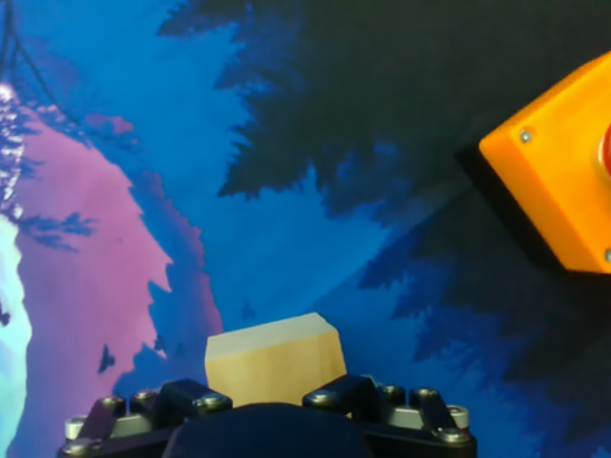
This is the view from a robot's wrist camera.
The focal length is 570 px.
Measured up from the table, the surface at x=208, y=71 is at 0.0 centimetres.
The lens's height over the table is 30.1 centimetres.
